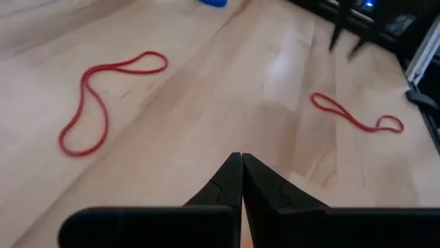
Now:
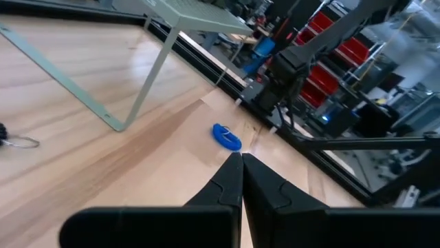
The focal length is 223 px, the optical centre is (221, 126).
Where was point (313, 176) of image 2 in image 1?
[322, 27]
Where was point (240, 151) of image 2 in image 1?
[227, 7]
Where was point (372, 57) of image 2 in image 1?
out of view
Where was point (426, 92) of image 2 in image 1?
out of view
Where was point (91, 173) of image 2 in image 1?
[64, 19]
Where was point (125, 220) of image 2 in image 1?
on the gripper
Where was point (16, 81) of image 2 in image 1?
out of view
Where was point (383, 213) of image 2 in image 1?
on the gripper
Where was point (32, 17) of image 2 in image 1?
out of view
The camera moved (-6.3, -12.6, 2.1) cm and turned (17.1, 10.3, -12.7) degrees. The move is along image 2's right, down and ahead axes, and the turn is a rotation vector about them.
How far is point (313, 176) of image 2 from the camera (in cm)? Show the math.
Same point in image 1: (322, 27)
Lens distortion: small
Without the rotation = (322, 27) rotated by (-17.1, -10.3, 12.7) degrees = (282, 119)
Disparity in y = 119 - 176 = -57 px
Pixels from centre = 119 - 126 = -7 px
Depth = (focal length * move down - pixels from centre * move ahead) / disparity = (223 * (-12.6) - (-7) * 2.1) / (-57) = (-2809.8 - (-14.7)) / (-57) = -2795.1 / (-57) = 49.0 cm
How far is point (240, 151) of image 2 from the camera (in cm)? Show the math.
Same point in image 1: (227, 7)
Lens distortion: small
Without the rotation = (227, 7) rotated by (-17.1, -10.3, 12.7) degrees = (205, 82)
Disparity in y = 82 - 151 = -69 px
Pixels from centre = 82 - 126 = -44 px
Depth = (focal length * move down - pixels from centre * move ahead) / disparity = (223 * (-12.6) - (-44) * 2.1) / (-69) = (-2809.8 - (-92.4)) / (-69) = -2717.4 / (-69) = 39.4 cm
